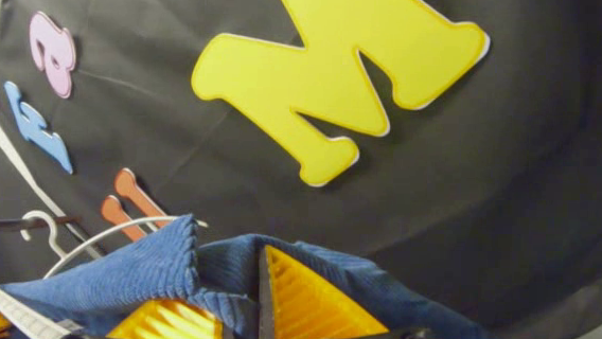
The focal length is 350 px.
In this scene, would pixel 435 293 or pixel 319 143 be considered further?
pixel 435 293

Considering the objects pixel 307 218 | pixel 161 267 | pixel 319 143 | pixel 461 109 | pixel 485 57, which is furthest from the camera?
pixel 307 218

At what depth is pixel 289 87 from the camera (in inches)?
17.74

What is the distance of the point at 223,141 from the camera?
0.548 meters

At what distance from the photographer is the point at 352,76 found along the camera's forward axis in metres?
0.416

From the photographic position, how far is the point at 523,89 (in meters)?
0.356

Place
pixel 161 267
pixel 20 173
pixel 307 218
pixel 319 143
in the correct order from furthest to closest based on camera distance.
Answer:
pixel 20 173 → pixel 307 218 → pixel 319 143 → pixel 161 267

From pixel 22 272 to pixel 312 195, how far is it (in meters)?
0.894

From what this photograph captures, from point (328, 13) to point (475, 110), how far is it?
23.6cm

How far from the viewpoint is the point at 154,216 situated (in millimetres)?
725

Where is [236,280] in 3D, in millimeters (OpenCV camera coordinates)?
(-23, 50, 125)

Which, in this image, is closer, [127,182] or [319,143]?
[319,143]

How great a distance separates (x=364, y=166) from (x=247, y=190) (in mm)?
215

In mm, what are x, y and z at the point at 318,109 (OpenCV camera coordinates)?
(25, -92, 457)

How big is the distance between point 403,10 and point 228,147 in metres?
0.362

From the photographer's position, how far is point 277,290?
0.376 ft

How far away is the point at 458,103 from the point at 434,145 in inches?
2.90

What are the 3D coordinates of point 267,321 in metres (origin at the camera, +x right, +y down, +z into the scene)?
(-0.008, 0.053, 0.094)

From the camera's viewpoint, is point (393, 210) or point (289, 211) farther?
point (289, 211)

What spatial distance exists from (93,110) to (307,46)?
51.3cm

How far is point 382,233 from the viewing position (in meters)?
0.548

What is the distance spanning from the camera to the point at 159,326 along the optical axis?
0.088 metres

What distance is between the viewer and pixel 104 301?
110 mm
